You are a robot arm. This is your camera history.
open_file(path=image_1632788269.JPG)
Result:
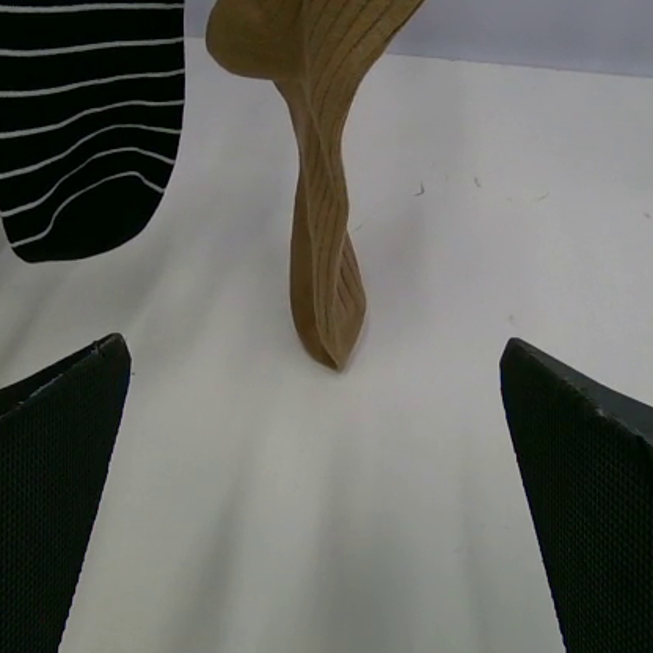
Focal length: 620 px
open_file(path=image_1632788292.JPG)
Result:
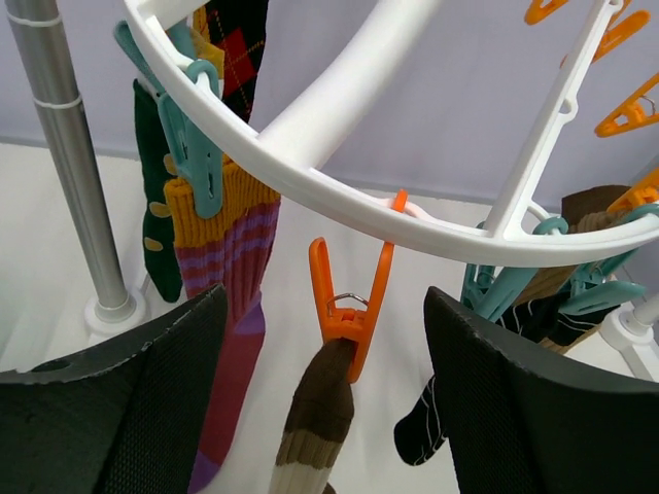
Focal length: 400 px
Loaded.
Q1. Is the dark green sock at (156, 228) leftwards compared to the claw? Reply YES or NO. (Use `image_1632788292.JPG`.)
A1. YES

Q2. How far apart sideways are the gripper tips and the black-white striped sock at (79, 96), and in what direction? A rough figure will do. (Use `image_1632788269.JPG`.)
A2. Left: 73 millimetres

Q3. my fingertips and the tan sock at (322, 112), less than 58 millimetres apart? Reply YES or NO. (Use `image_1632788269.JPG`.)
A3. NO

